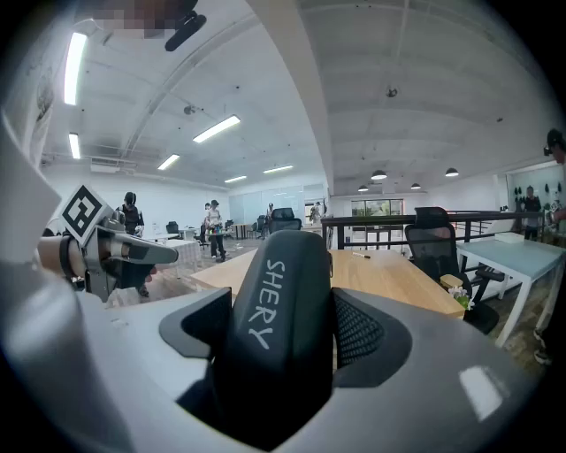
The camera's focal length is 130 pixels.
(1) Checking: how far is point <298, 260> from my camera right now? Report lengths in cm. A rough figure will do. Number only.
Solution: 10
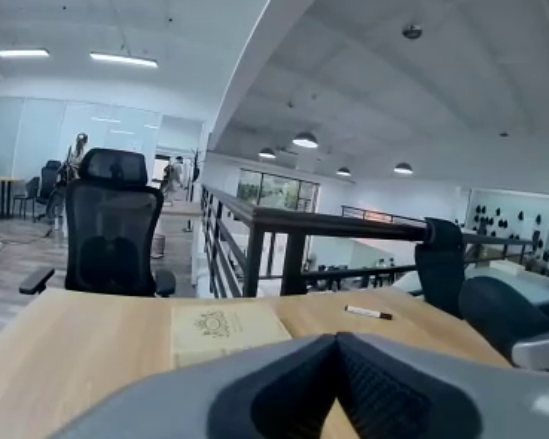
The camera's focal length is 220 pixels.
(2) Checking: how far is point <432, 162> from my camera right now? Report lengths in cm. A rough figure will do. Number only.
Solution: 502
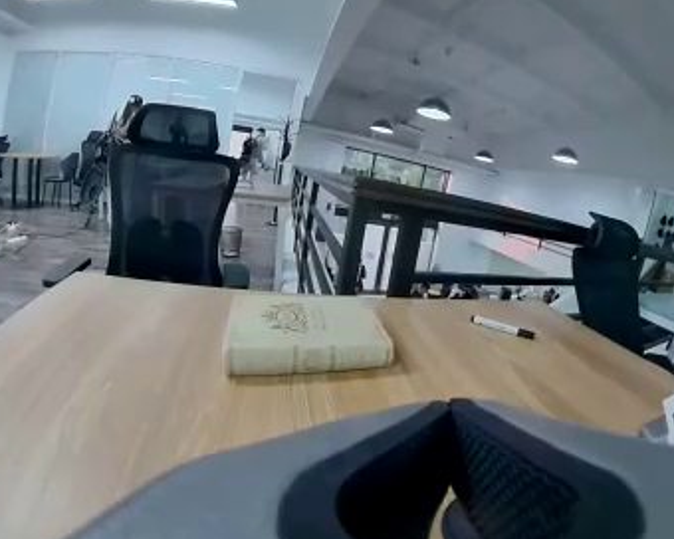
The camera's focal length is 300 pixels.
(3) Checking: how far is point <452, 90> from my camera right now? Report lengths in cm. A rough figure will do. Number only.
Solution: 510
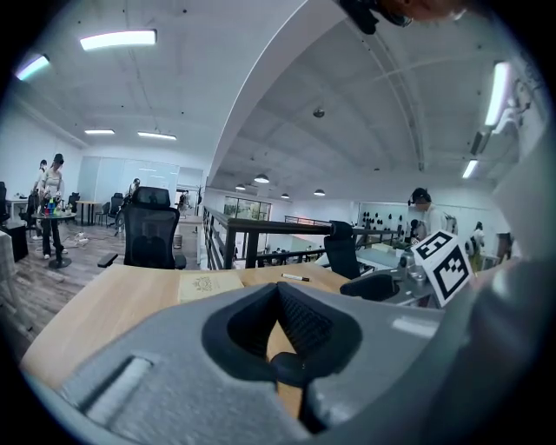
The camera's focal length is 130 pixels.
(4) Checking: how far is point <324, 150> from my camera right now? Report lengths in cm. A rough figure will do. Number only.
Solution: 432
